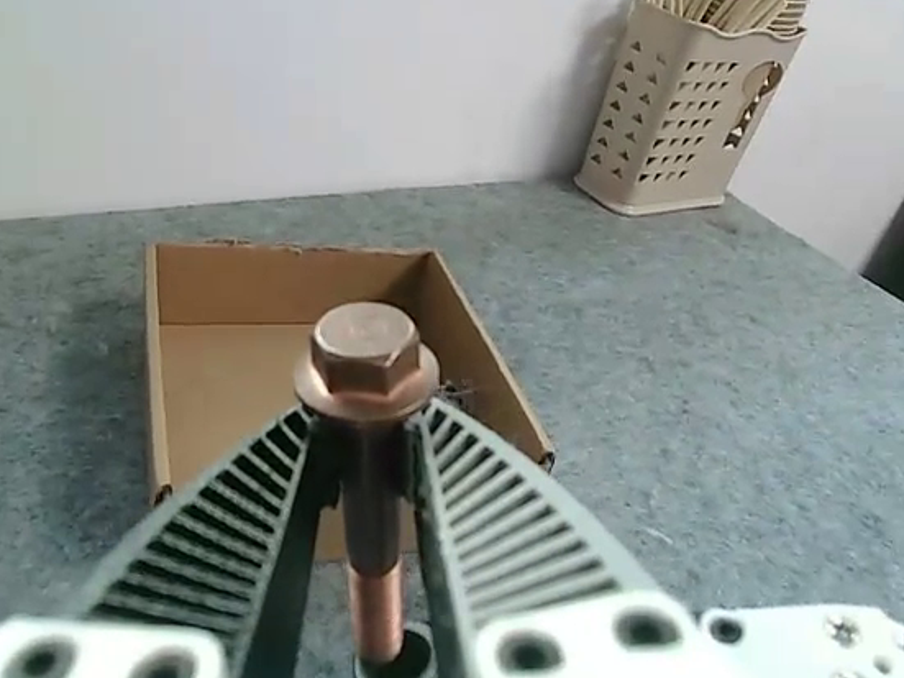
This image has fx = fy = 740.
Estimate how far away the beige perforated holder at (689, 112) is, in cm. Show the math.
Actual size: about 15.4 cm
Opposite edges: (655, 212), (715, 29)
Size in pixels = sqrt((715 - 655)^2 + (212 - 29)^2) = 193 px
Distance from the camera = focal length * actual size / size in pixels = 740 * 15.4 / 193 = 59.0 cm
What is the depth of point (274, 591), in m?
0.090
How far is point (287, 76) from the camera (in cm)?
47.0
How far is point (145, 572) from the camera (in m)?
0.087
